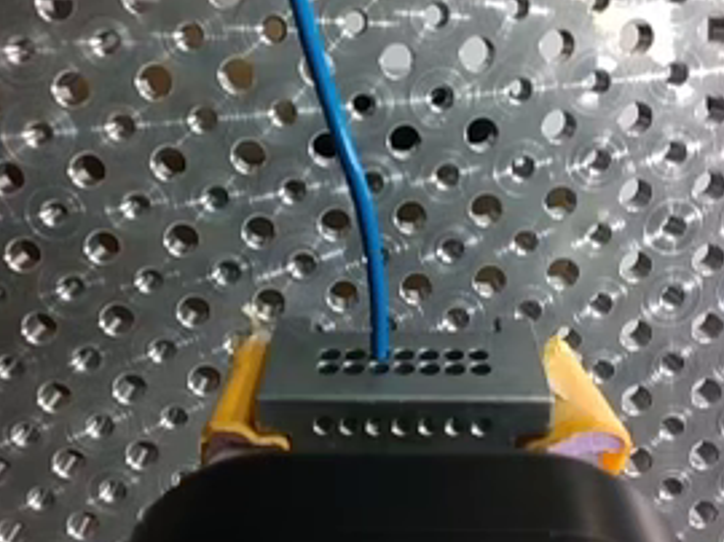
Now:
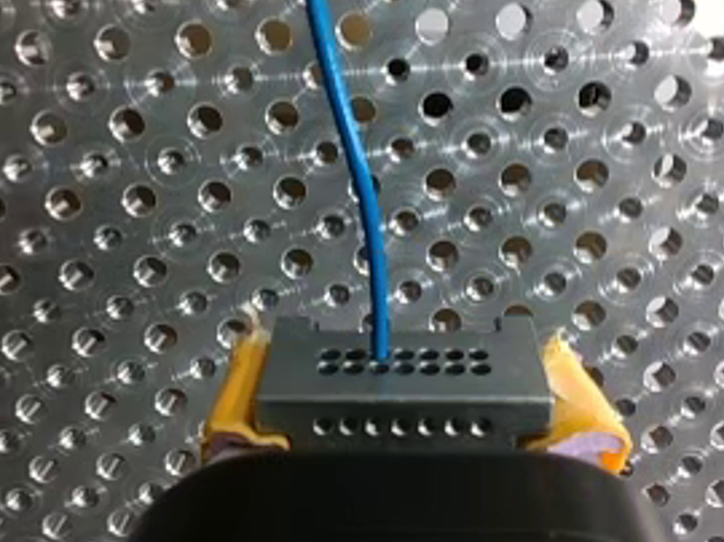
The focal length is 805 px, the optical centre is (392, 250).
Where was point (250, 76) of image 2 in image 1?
[214, 116]
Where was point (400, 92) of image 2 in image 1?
[367, 127]
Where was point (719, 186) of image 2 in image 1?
[685, 208]
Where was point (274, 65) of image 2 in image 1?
[239, 105]
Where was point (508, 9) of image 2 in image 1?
[470, 42]
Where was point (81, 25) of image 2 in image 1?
[37, 71]
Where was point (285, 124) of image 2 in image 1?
[251, 164]
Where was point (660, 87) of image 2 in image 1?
[623, 113]
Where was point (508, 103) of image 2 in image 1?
[475, 134]
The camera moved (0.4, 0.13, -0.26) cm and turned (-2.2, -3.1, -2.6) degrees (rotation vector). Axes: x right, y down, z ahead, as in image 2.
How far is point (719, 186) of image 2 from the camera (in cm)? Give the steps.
Match in image 1: (685, 208)
Lens distortion: small
Without the rotation = (685, 208) rotated by (2.2, 3.1, 2.6) degrees = (739, 190)
Disparity in x = 739 - 719 = 20 px
Pixels from centre = 739 - 392 = 347 px
Depth = (focal length × move right - pixels from centre × move ahead) / disparity = (805 × 0.4 - 347 × (-0.26)) / 20 = (322 - (-90.22)) / 20 = 412.22 / 20 = 20.6 cm
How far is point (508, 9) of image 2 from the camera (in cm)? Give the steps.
Match in image 1: (470, 42)
Lens distortion: small
Without the rotation = (470, 42) rotated by (2.2, 3.1, 2.6) degrees = (526, 12)
Disparity in x = 526 - 508 = 18 px
Pixels from centre = 526 - 392 = 134 px
Depth = (focal length × move right - pixels from centre × move ahead) / disparity = (805 × 0.4 - 134 × (-0.26)) / 18 = (322 - (-34.84)) / 18 = 356.84 / 18 = 19.8 cm
